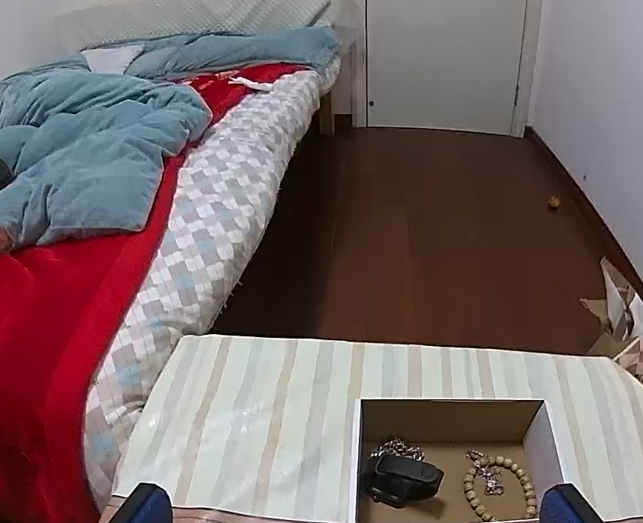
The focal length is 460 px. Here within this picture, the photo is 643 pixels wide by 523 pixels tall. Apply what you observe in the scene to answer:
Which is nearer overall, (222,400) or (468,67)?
(222,400)

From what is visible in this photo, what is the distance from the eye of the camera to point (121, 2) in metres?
1.927

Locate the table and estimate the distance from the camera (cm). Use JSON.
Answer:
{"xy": [277, 401], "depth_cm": 46.3}

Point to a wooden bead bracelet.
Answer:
[499,497]

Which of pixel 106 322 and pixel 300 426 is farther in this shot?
pixel 106 322

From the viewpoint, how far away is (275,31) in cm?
192.8

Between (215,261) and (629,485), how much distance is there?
24.45 inches

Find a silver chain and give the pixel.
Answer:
[395, 449]

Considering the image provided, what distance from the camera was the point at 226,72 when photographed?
62.05 inches

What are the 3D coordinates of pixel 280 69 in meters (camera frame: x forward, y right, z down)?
(1.549, -0.156, -0.706)

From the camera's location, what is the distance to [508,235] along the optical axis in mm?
1496

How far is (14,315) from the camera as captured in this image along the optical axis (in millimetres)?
523

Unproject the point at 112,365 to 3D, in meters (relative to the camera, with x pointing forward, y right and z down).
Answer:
(0.472, -0.242, 0.109)

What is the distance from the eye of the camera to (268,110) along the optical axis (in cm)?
120.5

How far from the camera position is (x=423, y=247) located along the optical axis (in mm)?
1442

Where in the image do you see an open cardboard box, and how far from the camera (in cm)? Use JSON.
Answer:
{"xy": [544, 440], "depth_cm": 34.5}

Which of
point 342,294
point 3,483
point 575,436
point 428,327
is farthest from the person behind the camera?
point 342,294

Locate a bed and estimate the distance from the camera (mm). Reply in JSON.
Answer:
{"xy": [55, 267], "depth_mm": 611}

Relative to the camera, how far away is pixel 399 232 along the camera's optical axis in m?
1.517

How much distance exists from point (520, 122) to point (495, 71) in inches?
12.95

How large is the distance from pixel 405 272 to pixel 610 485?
1.018 metres

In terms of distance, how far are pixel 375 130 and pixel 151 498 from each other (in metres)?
2.395
